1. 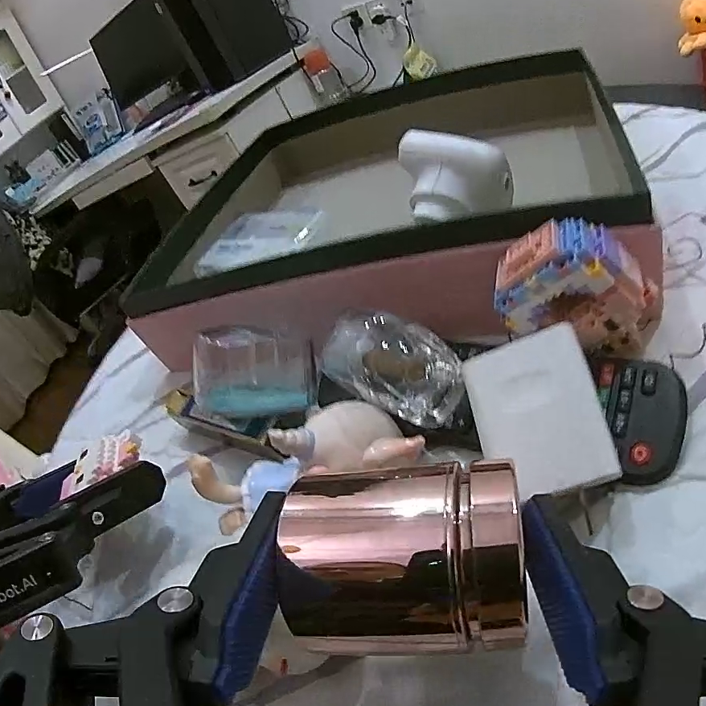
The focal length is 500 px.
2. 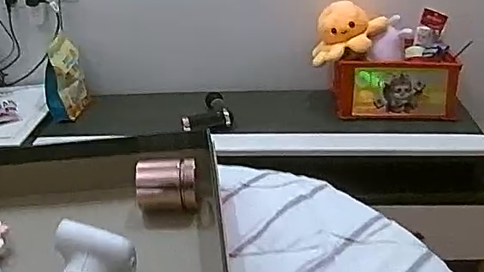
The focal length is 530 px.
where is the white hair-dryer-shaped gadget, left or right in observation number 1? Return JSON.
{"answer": "right"}
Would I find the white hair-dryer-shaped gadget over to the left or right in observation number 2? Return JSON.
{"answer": "left"}
